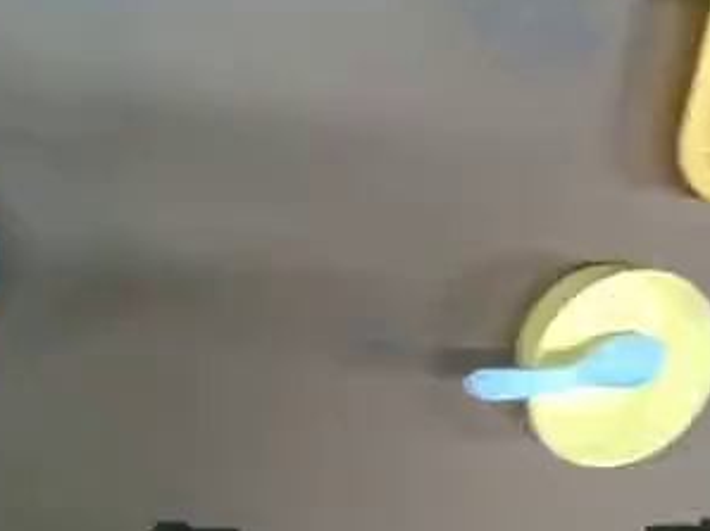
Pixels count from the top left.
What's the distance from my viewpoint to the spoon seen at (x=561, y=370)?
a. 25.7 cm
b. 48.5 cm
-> b.
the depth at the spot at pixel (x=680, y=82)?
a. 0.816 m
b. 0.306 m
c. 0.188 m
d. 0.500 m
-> d.
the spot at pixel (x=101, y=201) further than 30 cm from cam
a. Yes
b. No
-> a.
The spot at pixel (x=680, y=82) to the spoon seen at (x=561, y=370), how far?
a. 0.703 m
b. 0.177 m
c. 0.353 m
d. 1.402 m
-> b.
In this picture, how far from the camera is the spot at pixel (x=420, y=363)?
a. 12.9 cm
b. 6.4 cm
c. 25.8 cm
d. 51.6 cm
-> d.
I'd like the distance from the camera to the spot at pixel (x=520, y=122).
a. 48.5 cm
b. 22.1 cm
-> a.
